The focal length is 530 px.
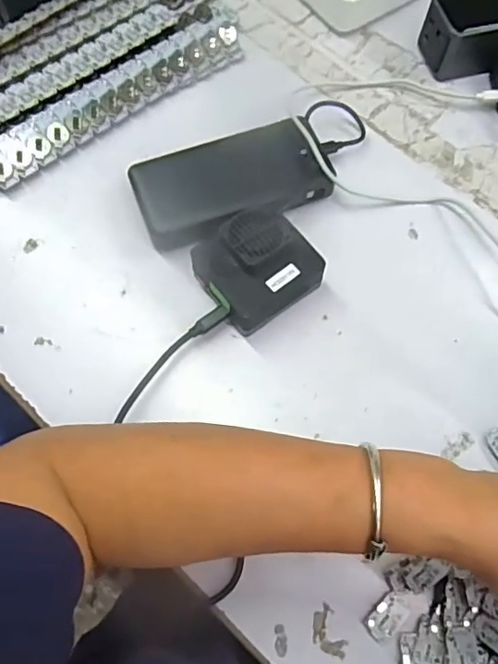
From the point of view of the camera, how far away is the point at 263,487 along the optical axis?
24.5cm

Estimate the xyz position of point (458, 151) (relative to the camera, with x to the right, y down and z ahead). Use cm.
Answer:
(18.5, -15.7, 47.0)

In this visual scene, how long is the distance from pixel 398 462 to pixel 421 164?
31.0cm

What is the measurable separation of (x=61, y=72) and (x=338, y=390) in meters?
0.36

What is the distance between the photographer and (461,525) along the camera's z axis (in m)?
0.22

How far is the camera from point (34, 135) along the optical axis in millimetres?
451

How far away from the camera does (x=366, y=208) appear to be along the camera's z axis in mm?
447

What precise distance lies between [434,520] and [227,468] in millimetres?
96

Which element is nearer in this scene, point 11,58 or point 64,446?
point 64,446

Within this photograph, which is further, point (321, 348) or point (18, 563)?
point (321, 348)

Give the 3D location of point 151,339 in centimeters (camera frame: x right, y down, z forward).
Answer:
(-7.2, 0.6, 39.7)

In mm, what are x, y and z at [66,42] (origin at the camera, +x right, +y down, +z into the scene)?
(-162, -258, 493)

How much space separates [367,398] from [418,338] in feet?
0.21

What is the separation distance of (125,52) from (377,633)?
0.50m

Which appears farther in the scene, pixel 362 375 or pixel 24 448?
pixel 362 375

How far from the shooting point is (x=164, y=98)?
488 mm

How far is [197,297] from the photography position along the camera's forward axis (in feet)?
1.35

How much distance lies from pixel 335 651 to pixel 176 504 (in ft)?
0.55

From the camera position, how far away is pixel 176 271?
42.2 centimetres

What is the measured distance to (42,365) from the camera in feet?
1.29

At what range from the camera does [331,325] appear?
0.41 meters

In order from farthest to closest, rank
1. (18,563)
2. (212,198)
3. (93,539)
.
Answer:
(212,198) → (93,539) → (18,563)

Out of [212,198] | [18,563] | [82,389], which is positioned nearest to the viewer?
[18,563]
